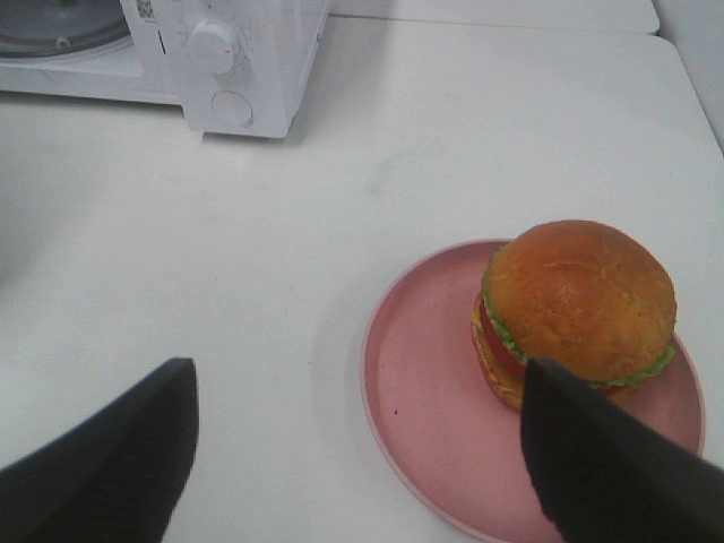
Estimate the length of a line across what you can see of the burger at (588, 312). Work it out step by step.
Physical span ≈ 11.7 cm
Endpoints: (472, 320), (676, 306)
Span in the image = √((676 − 472)² + (320 − 306)²) = 204 px
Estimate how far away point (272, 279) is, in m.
0.438
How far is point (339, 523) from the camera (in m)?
0.328
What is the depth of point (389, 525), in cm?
32.8
